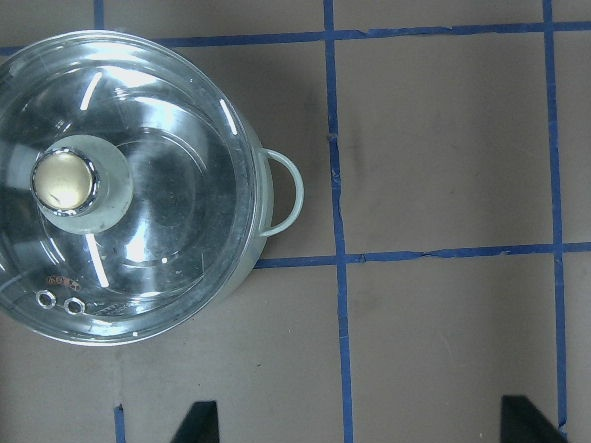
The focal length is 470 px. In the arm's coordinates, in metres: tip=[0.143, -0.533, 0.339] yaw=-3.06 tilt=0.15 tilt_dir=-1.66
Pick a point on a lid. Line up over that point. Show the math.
Lid: pixel (171, 250)
Where the gripper would land: (327, 304)
Error right in the image ≈ -0.146 m
Error up in the image ≈ 0.060 m
Image right, in the arm's axes = (cos(yaw), sin(yaw)) = (cos(-3.06), sin(-3.06)) = (-0.997, -0.082)
Image up, in the arm's axes = (-sin(yaw), cos(yaw)) = (0.082, -0.997)
Move = error right · image right + error up · image up = -0.146 · (-0.997, -0.082) + 0.060 · (0.082, -0.997) = (0.150, -0.048) m
Target = tip + move = (0.143, -0.533) + (0.150, -0.048) = (0.293, -0.581) m
Length of the move = √(0.150² + (-0.048)²) = 0.157 m
Already lined up (within 0.02 m)? 0.157 ≥ 0.02, so no
